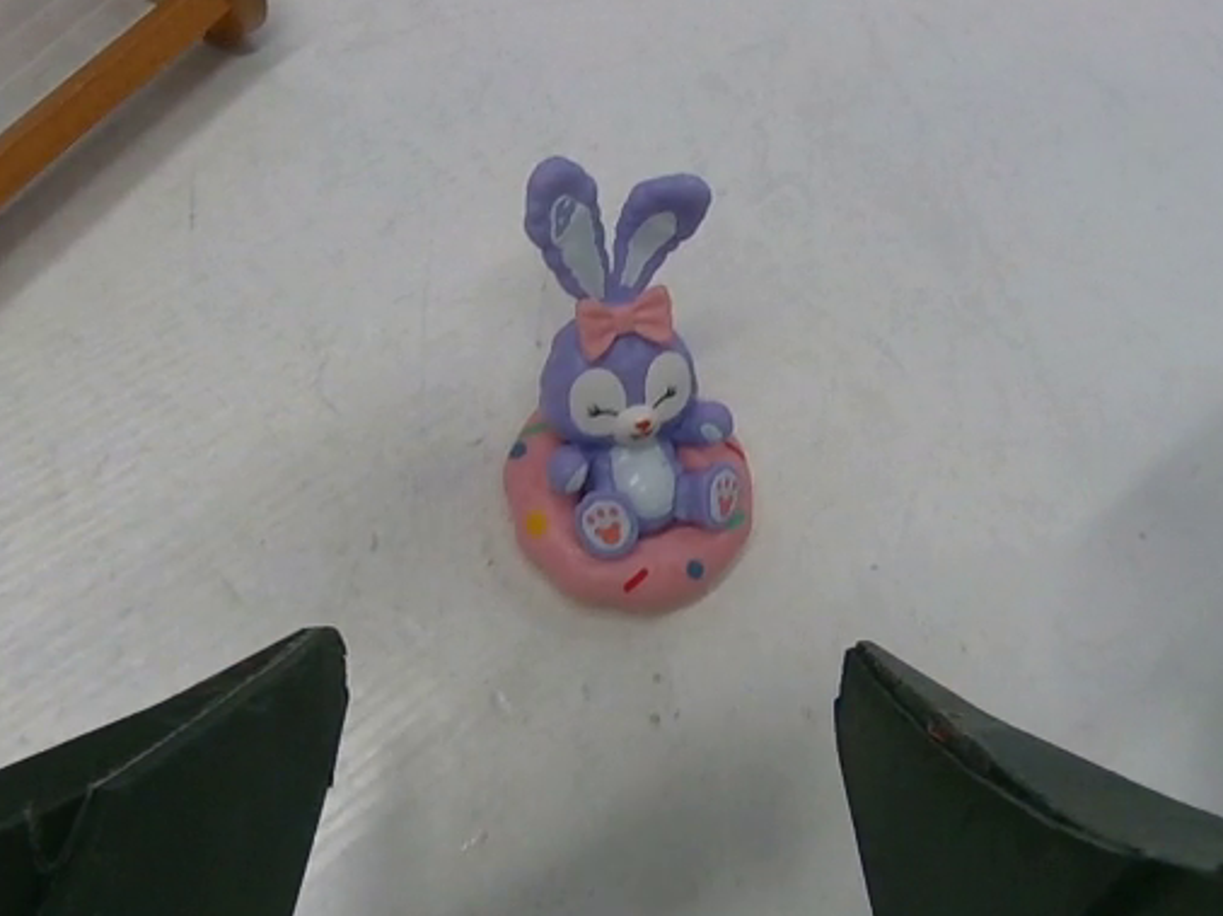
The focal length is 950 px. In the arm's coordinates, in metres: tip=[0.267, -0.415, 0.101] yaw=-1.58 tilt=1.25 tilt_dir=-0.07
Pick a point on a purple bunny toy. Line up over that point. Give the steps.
Purple bunny toy: at (619, 399)
Spot straight below the gripper: (543, 742)
Gap right in the picture ≈ 0.010 m
Gap up in the picture ≈ 0.067 m
Picture right, in the arm's axes = (cos(yaw), sin(yaw)) = (cos(-1.58), sin(-1.58)) = (-0.009, -1.000)
Picture up, in the arm's axes = (-sin(yaw), cos(yaw)) = (1.000, -0.009)
Move = gap right × picture right + gap up × picture up = 0.010 × (-0.009, -1.000) + 0.067 × (1.000, -0.009) = (0.067, -0.011) m
Goal = tip + move = (0.267, -0.415) + (0.067, -0.011) = (0.334, -0.426) m
Length of the move = √(0.067² + (-0.011)²) = 0.068 m
Lined up before the move (within 0.02 m)? 0.068 ≥ 0.02, so no
